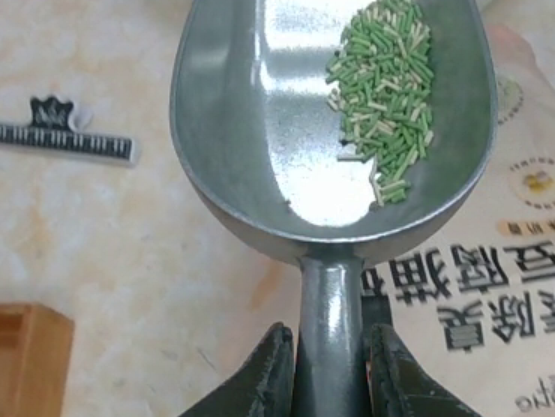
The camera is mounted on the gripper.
Prompt: Distance from camera: which is greater, the grey metal scoop seen at column 279, row 71 or the spot at column 540, row 66?
Response: the spot at column 540, row 66

Prompt: Checking: how far is the spot at column 90, row 159 from my camera right now?
Response: approximately 477 mm

Prompt: What's farther from the viewpoint: the spot at column 258, row 161 or the spot at column 6, row 129?
Response: the spot at column 6, row 129

Prompt: The spot at column 492, row 75 vs the spot at column 374, row 45, which is nearer the lens?
Response: the spot at column 492, row 75

Prompt: Would you say the spot at column 416, row 311 lies more than 400 mm from where the camera is? Write 1 for yes and 0 for no.
Response: 0

Prompt: Taking depth into account, what's the distance between the grey metal scoop seen at column 279, row 71 and the spot at column 492, row 75?
Response: approximately 64 mm

